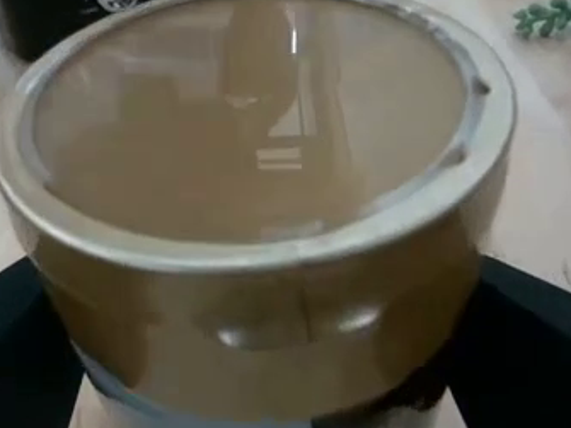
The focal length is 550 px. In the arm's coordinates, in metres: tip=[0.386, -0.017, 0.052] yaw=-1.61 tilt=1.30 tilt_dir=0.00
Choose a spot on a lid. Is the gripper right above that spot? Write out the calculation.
Lid: pixel (258, 127)
Where the gripper would land: (262, 252)
Gap right in the image ≈ 0.002 m
Gap up in the image ≈ 0.011 m
Image right, in the arm's axes = (cos(yaw), sin(yaw)) = (cos(-1.61), sin(-1.61)) = (-0.039, -0.999)
Image up, in the arm's axes = (-sin(yaw), cos(yaw)) = (0.999, -0.039)
Move = gap right · image right + gap up · image up = 0.002 · (-0.039, -0.999) + 0.011 · (0.999, -0.039) = (0.011, -0.002) m
New position = tip + move = (0.386, -0.017) + (0.011, -0.002) = (0.397, -0.019) m
Length of the move = √(0.011² + (-0.002)²) = 0.011 m
Lined up (within 0.02 m)? 0.011 < 0.02, so yes
